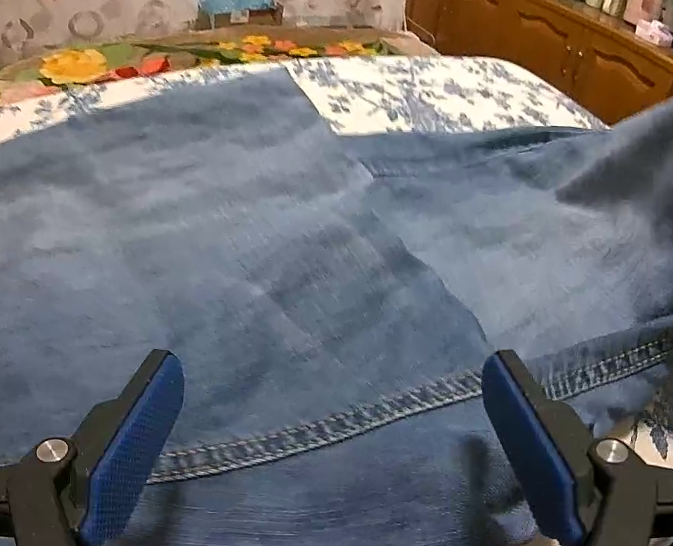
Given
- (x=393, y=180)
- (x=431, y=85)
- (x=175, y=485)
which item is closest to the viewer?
(x=175, y=485)

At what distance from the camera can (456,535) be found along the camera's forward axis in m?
0.111

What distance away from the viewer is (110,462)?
71mm

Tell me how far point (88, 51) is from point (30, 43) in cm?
77.7

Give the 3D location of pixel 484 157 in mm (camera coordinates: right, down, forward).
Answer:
(86, -67, 255)

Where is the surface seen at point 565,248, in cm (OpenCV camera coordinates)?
(10.9, -1.1, 20.3)

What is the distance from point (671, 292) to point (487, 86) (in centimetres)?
32.2

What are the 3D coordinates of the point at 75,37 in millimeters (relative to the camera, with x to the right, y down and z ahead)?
(-1076, -951, 1508)

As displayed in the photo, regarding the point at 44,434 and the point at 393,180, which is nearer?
the point at 44,434

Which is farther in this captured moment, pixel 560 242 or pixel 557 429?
pixel 560 242

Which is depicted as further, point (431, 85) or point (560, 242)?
point (431, 85)

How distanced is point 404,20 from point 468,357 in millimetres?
2246

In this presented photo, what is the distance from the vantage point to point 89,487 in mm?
64

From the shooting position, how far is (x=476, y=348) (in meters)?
0.165

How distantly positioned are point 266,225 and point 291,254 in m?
0.020

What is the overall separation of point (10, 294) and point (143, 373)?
106mm

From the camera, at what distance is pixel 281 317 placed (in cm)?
16.9

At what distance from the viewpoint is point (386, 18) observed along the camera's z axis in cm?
197.0

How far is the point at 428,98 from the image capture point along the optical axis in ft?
1.265

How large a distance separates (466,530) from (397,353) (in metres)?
0.068

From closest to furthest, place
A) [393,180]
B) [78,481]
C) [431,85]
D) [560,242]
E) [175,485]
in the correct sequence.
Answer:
[78,481] → [175,485] → [560,242] → [393,180] → [431,85]

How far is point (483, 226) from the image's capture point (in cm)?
21.4

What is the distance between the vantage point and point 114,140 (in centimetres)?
20.5
